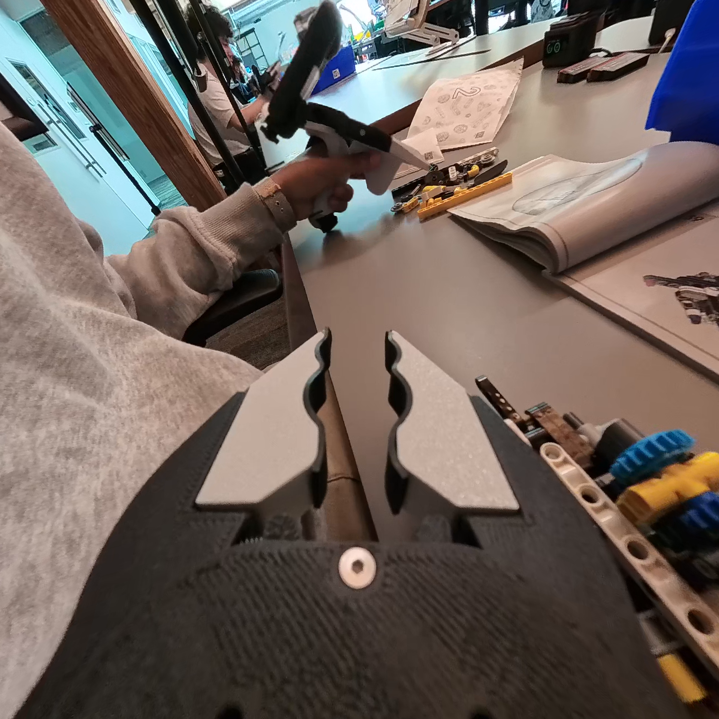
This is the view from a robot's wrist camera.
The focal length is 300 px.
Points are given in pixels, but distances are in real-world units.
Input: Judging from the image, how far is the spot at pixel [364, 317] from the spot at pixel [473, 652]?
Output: Close to 23.3 cm.
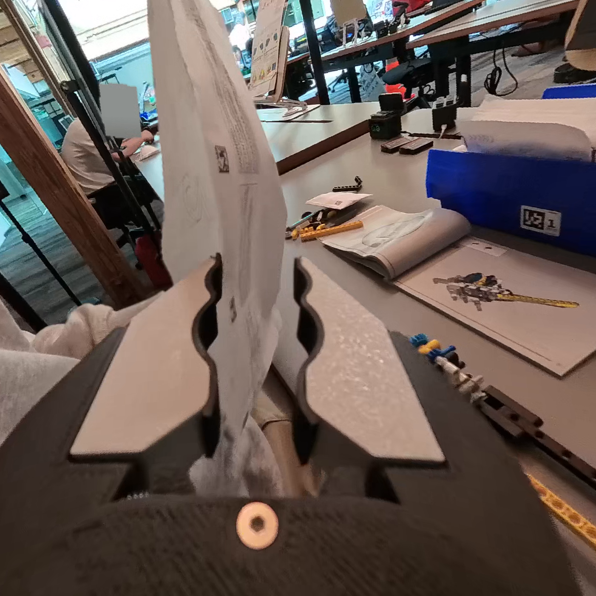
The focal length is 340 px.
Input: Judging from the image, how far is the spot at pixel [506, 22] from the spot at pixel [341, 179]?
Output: Close to 165.3 cm.
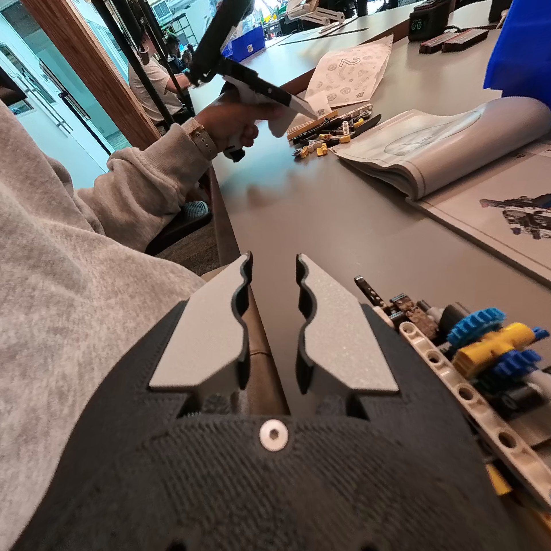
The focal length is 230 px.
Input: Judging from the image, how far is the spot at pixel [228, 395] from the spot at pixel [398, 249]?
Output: Close to 18.0 cm.
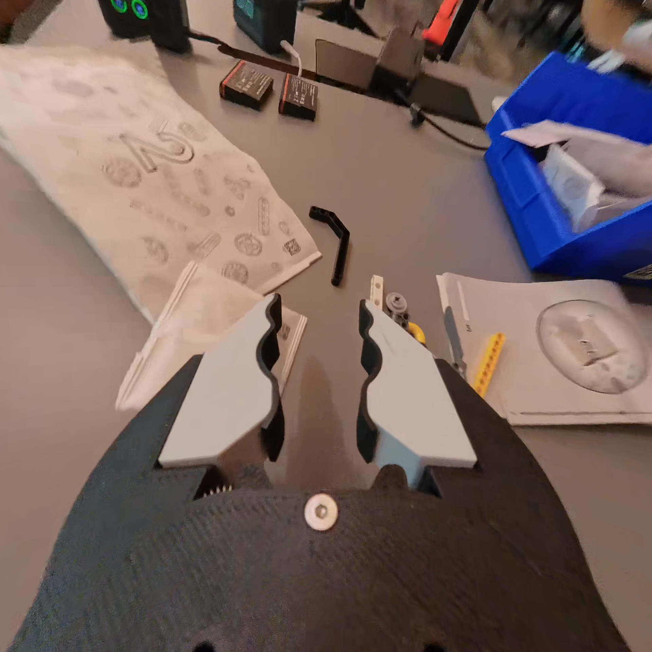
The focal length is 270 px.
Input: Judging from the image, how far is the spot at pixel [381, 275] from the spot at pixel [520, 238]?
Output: Close to 18.3 cm.
